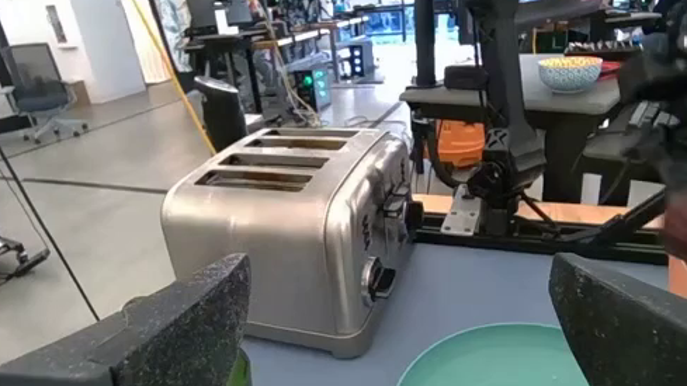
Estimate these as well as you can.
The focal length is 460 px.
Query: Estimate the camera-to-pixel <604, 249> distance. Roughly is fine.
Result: 622mm
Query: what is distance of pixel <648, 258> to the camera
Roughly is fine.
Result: 598mm
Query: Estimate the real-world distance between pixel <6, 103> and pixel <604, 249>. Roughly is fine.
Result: 6292mm
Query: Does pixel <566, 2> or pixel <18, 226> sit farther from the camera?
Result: pixel <18, 226>
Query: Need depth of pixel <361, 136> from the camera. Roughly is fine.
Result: 618mm
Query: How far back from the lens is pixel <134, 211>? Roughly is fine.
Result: 3206mm
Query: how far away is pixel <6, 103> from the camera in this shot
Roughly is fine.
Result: 5245mm
